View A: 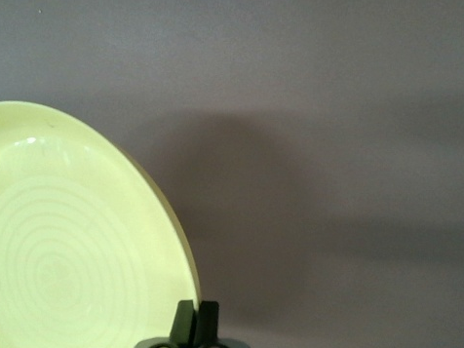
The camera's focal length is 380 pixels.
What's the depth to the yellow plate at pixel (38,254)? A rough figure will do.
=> Around 22 cm.
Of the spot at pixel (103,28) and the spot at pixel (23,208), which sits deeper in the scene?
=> The spot at pixel (103,28).
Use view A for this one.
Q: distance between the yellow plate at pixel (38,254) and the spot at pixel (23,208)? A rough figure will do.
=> Around 3 cm.
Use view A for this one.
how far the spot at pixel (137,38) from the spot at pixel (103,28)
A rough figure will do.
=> Around 3 cm.
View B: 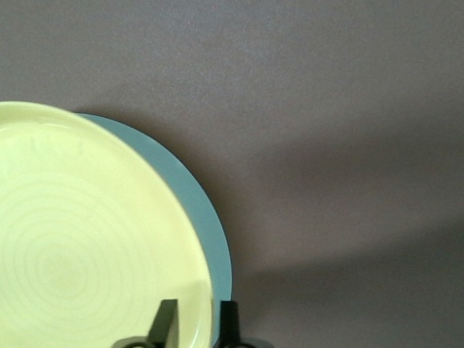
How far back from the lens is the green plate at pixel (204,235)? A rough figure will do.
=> Around 20 cm.
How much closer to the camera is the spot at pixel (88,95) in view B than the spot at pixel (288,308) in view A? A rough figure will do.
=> 11 cm.
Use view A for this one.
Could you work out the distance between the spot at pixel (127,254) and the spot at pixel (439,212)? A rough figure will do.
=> Around 22 cm.
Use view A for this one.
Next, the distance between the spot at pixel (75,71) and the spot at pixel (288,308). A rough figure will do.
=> Around 27 cm.
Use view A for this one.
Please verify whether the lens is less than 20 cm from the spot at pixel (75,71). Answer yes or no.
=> No.
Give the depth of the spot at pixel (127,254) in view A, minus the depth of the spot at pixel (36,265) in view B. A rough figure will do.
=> -4 cm.
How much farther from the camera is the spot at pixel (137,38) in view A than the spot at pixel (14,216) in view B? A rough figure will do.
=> 7 cm.
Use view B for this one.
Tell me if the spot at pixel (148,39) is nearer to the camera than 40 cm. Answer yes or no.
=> Yes.
